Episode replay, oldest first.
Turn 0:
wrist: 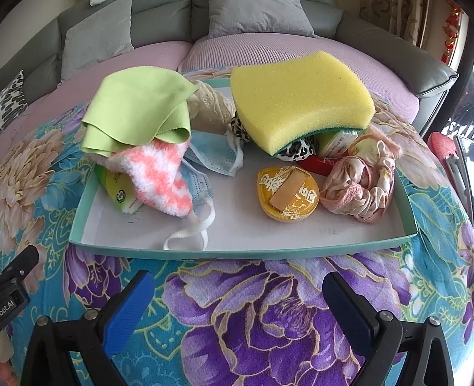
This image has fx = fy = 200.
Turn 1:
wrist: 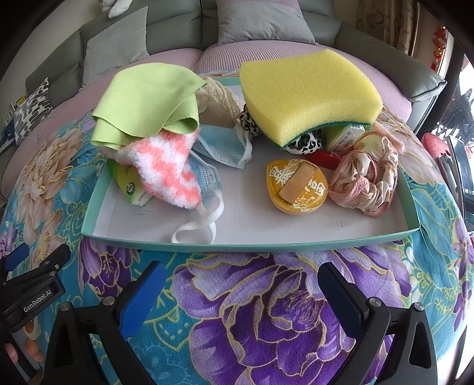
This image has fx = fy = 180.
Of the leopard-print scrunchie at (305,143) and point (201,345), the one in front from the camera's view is point (201,345).
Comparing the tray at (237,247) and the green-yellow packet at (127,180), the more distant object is the green-yellow packet.
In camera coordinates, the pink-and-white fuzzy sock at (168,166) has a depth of 4.1 in.
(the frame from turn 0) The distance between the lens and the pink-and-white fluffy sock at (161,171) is 4.8 in.
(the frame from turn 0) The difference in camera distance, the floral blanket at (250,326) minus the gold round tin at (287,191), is -1.4 in.
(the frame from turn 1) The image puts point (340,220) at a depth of 5.4 in.
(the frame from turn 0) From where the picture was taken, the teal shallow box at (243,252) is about 4.7 in away.
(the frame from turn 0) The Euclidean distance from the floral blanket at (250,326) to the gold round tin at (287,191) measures 4.0 in.
